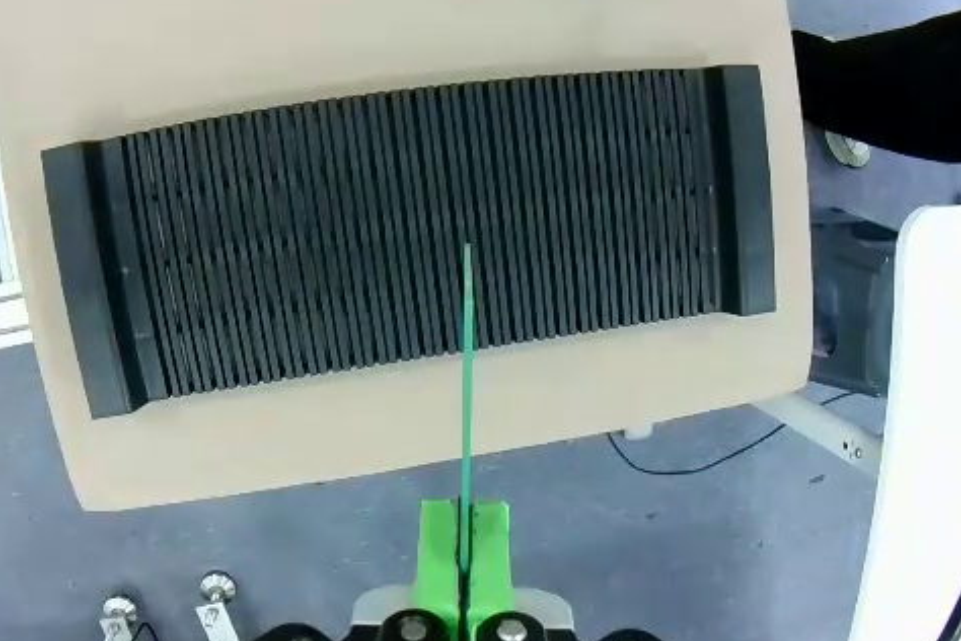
Operator: Determine the physical width of the long black ribbed rack. Report lengths in cm.
Robot: I'd say 17.7 cm.
